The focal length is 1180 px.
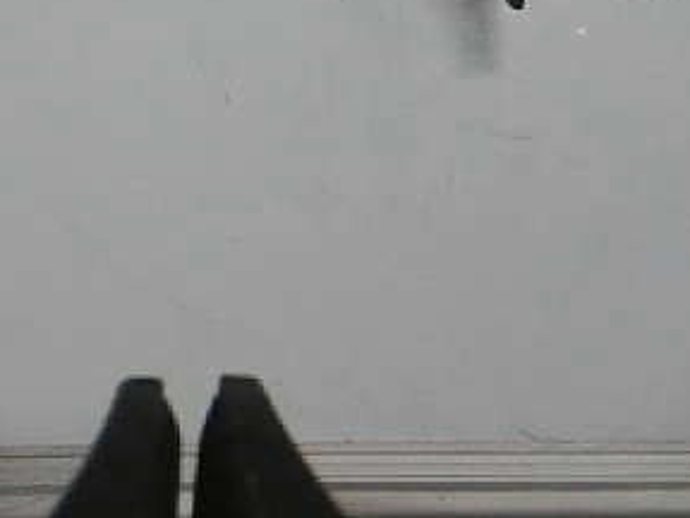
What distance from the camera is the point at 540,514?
0.297 metres

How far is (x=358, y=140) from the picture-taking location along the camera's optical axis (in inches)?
12.40

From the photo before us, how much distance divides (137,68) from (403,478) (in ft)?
0.410

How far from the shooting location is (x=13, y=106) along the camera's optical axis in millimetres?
306

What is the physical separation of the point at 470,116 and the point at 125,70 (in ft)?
0.306

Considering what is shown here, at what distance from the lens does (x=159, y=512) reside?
0.089 m

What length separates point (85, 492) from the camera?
0.294 ft

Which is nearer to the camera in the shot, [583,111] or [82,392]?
[82,392]

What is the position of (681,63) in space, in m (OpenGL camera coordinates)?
(0.090, 0.053, -0.330)

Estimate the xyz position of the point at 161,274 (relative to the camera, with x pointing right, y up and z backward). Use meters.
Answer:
(-0.047, -0.004, -0.303)

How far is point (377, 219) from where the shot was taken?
0.311 meters

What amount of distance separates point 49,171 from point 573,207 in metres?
0.137

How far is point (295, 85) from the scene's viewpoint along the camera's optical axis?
1.037 ft

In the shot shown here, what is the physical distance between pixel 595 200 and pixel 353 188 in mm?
62

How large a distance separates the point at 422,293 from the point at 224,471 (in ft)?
0.705

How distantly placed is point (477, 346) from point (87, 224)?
0.104 m

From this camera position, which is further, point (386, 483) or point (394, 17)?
point (394, 17)

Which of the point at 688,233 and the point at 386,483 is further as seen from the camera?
the point at 688,233

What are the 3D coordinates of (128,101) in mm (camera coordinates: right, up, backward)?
(-58, 42, -310)

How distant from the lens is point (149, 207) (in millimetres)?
305

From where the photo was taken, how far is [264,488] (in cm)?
9.3
